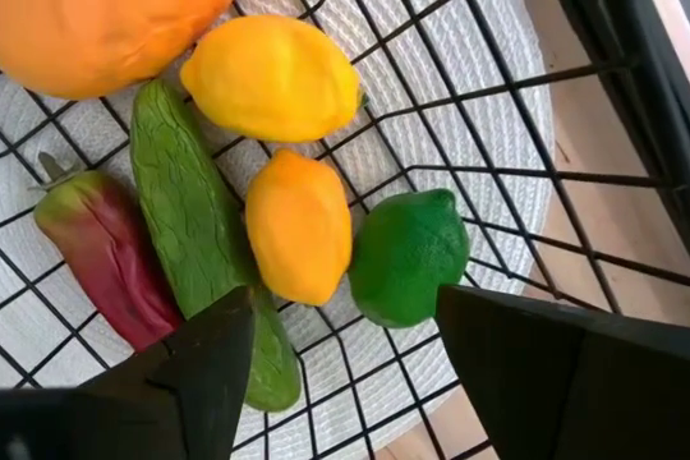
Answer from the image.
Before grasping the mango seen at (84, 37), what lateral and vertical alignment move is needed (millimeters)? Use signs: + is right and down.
[-89, -69]
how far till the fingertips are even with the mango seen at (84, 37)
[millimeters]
62
